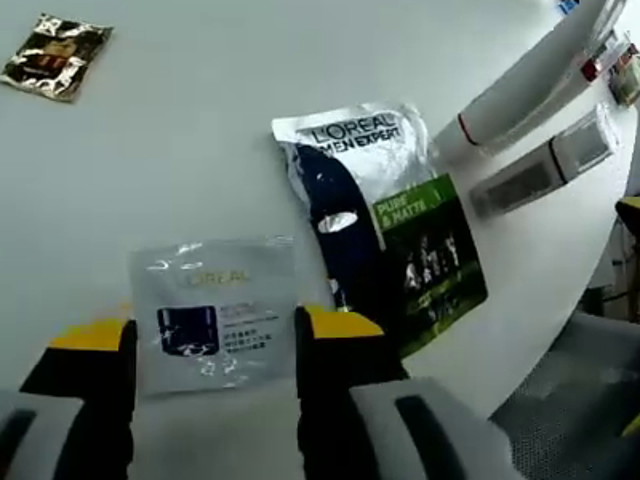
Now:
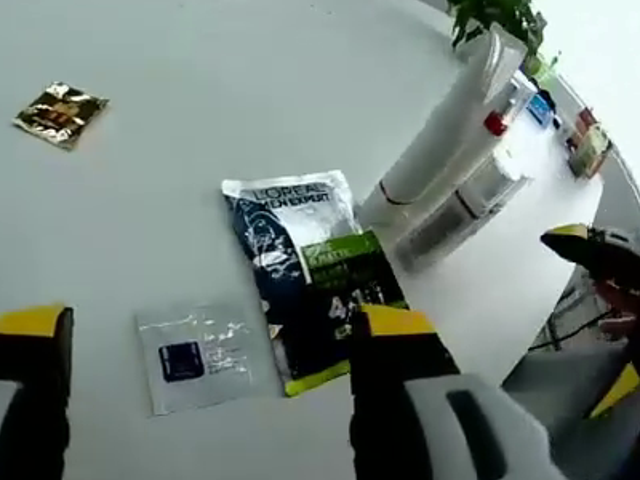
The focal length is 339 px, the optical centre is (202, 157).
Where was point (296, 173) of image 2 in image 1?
[353, 103]
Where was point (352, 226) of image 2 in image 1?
[425, 167]
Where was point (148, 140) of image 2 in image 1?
[169, 73]
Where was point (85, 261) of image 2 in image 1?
[111, 254]
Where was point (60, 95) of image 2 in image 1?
[51, 32]
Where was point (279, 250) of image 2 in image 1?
[347, 206]
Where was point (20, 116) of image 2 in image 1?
[6, 69]
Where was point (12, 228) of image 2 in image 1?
[16, 223]
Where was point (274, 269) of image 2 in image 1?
[343, 236]
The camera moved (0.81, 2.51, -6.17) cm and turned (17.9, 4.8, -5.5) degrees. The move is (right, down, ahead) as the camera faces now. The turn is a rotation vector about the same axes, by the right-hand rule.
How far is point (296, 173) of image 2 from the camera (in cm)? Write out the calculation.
Same point in image 1: (353, 103)
Lens distortion: too large to triangulate
Depth by eye ≈ 28.3 cm
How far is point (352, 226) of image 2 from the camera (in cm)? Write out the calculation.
Same point in image 1: (425, 167)
Lens distortion: too large to triangulate
Depth by eye ≈ 24.9 cm
